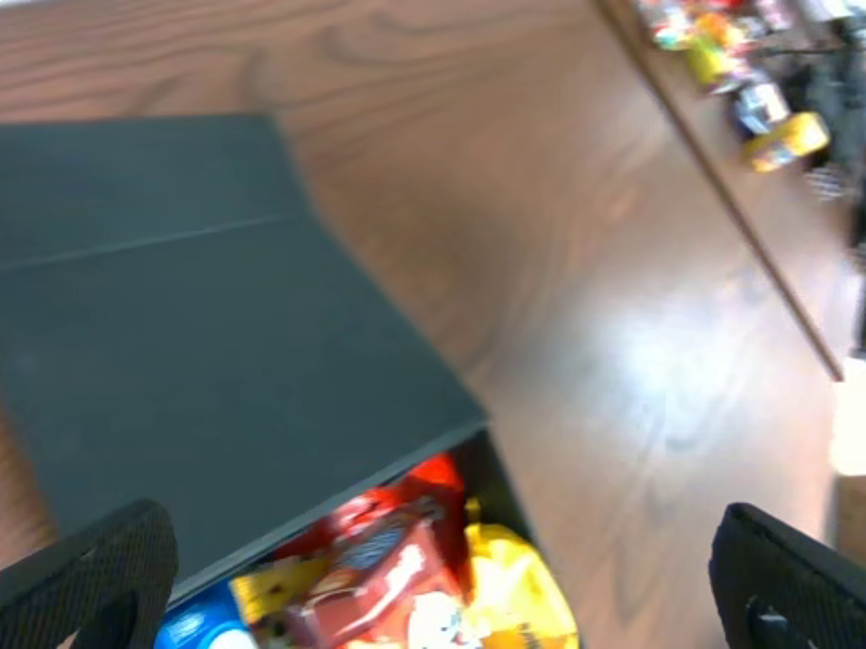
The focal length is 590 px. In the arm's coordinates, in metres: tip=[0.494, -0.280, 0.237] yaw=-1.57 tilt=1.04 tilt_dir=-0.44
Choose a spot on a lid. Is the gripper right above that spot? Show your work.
Lid: at (221, 384)
Where the gripper would land: (134, 571)
Gap right in the picture ≈ 0.011 m
Gap up in the picture ≈ 0.080 m
Picture right, in the arm's axes = (cos(yaw), sin(yaw)) = (cos(-1.57), sin(-1.57)) = (0.001, -1.000)
Picture up, in the arm's axes = (-sin(yaw), cos(yaw)) = (1.000, 0.001)
Move = gap right × picture right + gap up × picture up = 0.011 × (0.001, -1.000) + 0.080 × (1.000, 0.001) = (0.080, -0.011) m
Goal = tip + move = (0.494, -0.280) + (0.080, -0.011) = (0.574, -0.291) m
Length of the move = √(0.080² + (-0.011)²) = 0.081 m
Lined up (within 0.02 m)? 0.081 ≥ 0.02, so no
